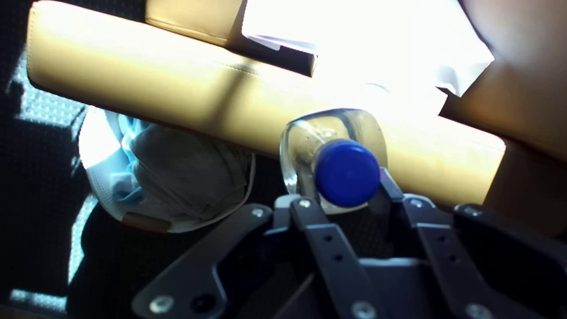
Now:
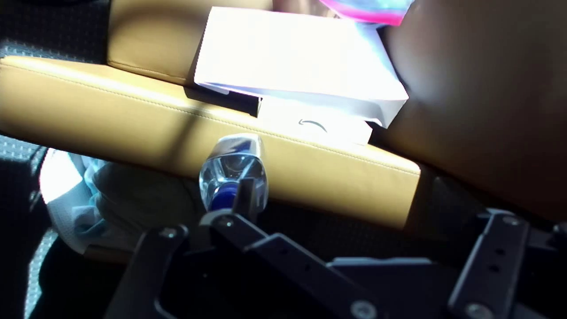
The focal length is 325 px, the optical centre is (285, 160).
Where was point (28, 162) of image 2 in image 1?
[69, 127]
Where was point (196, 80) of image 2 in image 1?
[244, 34]
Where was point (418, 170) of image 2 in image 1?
[503, 146]
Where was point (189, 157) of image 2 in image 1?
[236, 119]
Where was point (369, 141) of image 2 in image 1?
[441, 111]
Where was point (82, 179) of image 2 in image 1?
[120, 146]
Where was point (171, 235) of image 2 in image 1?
on the gripper
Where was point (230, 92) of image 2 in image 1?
[281, 47]
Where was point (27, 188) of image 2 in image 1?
[68, 154]
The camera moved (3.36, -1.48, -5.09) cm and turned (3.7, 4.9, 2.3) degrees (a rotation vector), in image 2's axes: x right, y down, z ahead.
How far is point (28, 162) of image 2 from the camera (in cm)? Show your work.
Same point in image 1: (69, 127)
Lens distortion: small
Corrected for the turn = (69, 127) rotated by (-3.7, -4.9, -2.3) degrees = (27, 156)
Shift in y = 156 - 162 = -6 px, too small to triangulate
Estimated depth ≈ 108.6 cm
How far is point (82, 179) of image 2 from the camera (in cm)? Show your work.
Same point in image 1: (120, 146)
Lens distortion: small
Corrected for the turn = (120, 146) rotated by (-3.7, -4.9, -2.3) degrees = (83, 174)
Shift in y = 174 - 179 = -5 px, too small to triangulate
Estimated depth ≈ 88.6 cm
